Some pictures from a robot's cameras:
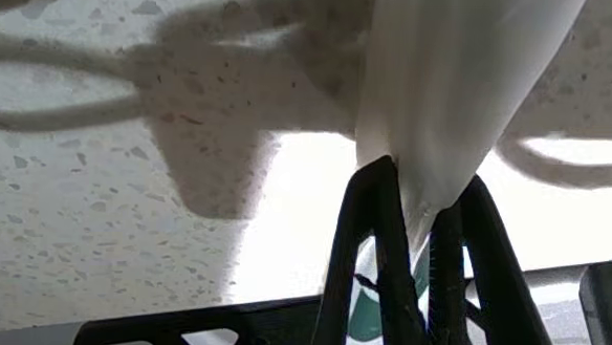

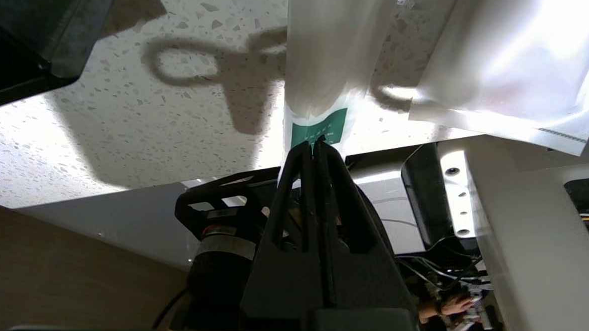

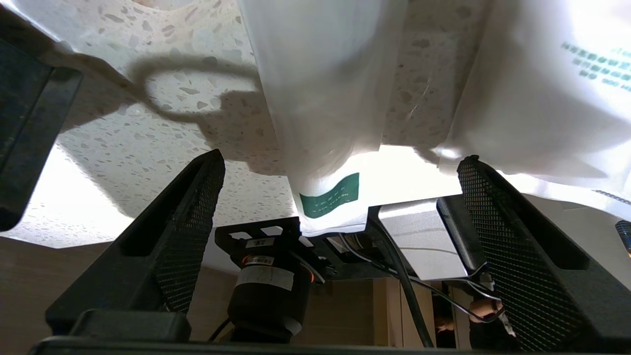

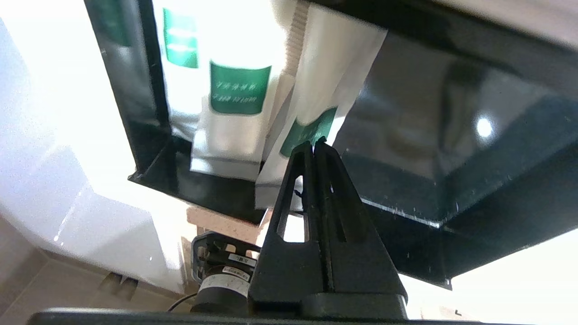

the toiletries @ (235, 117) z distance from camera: 5.7 in
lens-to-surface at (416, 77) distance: 5.4 in
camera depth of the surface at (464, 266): 6.8 in
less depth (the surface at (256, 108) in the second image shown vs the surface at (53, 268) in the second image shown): the surface at (256, 108) in the second image shown
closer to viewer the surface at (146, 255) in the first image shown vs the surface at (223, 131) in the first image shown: the surface at (223, 131) in the first image shown
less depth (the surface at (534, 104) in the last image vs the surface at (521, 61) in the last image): the surface at (521, 61) in the last image
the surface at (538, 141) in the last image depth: 5.5 in
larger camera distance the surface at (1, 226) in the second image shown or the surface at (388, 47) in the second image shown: the surface at (1, 226) in the second image shown
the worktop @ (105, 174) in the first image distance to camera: 5.9 in
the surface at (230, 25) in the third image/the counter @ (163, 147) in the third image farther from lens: the counter @ (163, 147) in the third image
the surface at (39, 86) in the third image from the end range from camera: 3.0 in
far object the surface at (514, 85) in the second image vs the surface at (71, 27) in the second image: the surface at (514, 85) in the second image
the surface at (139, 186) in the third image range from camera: 6.8 in
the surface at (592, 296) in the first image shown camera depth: 10.5 in
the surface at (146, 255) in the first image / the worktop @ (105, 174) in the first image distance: 1.5 in
